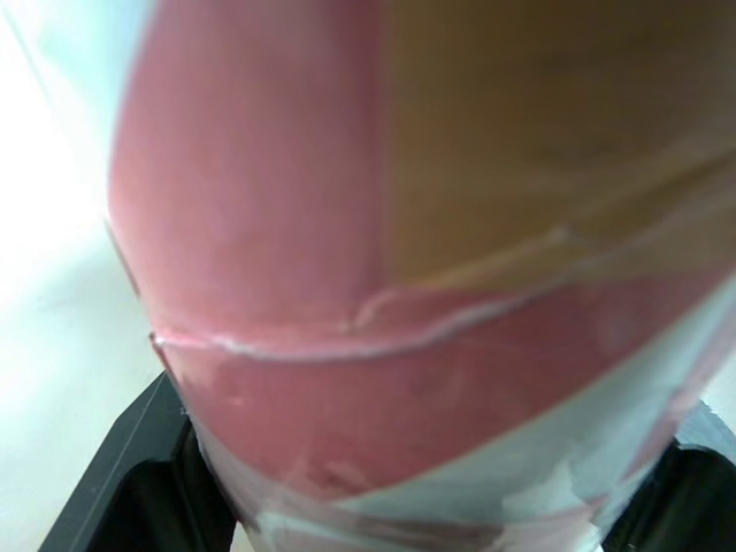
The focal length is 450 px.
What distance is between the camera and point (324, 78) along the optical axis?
54 millimetres

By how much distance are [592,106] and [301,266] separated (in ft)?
0.15

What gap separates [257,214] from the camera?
6.4 cm

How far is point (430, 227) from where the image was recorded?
0.06 m

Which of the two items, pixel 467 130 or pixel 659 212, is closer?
pixel 467 130

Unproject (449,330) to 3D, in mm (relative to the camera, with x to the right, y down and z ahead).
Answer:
(11, 7, 61)

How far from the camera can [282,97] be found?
0.06 m

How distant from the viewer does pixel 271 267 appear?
0.220ft

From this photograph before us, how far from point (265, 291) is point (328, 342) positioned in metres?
0.01

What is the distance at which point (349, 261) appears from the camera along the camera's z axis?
64 mm

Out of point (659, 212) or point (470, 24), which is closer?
point (470, 24)

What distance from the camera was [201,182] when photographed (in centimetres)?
6.6

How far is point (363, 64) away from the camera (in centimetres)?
5.3

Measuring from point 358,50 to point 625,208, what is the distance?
2.03 inches

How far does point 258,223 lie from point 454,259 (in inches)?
1.13

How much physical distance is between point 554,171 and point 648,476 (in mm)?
45

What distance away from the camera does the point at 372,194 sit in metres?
0.06

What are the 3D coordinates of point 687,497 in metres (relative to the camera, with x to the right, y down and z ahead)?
(0.043, 0.030, 0.061)

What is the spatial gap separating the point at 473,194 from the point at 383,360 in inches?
1.00

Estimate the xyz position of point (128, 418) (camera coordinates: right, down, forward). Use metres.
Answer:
(-0.035, 0.020, 0.064)
